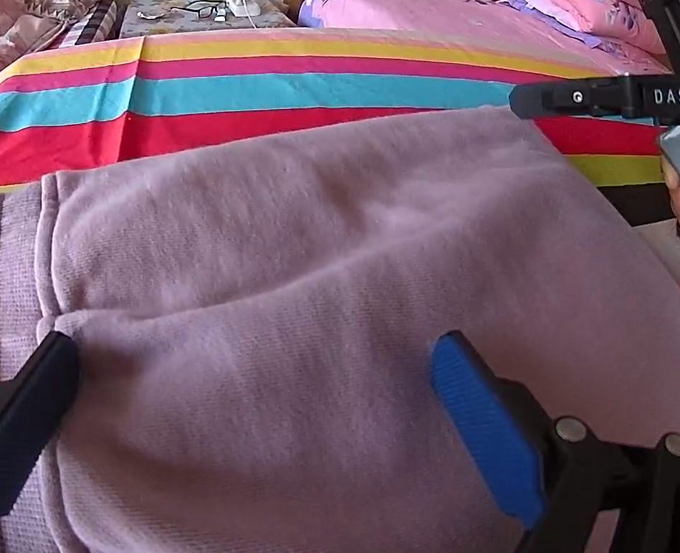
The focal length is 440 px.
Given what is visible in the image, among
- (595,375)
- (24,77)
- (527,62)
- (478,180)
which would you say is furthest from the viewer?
(527,62)

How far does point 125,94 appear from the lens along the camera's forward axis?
284mm

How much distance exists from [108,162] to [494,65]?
42.5cm

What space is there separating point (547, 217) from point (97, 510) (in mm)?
187

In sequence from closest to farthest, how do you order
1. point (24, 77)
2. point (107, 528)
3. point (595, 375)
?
point (107, 528), point (595, 375), point (24, 77)

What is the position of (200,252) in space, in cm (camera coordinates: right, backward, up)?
(-4.1, -12.6, 0.7)

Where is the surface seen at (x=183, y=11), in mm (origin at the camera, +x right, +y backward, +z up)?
(-441, -1073, 779)

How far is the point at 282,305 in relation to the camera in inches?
4.42

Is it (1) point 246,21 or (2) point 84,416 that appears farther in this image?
(1) point 246,21

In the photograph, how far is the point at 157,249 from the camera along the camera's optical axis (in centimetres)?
12.1

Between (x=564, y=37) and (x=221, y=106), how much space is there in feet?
4.424

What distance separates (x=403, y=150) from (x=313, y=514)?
165 mm

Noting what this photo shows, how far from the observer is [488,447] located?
8.7 centimetres

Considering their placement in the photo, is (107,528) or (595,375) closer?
(107,528)

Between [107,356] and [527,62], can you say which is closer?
[107,356]

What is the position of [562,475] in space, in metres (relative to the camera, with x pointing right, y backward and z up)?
(0.040, -0.065, -0.036)

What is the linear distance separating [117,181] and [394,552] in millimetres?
139

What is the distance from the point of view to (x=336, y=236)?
0.147 meters

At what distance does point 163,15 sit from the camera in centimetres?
103.4

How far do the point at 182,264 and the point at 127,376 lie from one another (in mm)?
39

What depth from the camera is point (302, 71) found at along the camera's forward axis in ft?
1.142

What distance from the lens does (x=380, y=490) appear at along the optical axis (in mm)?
98

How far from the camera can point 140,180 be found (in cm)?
13.5
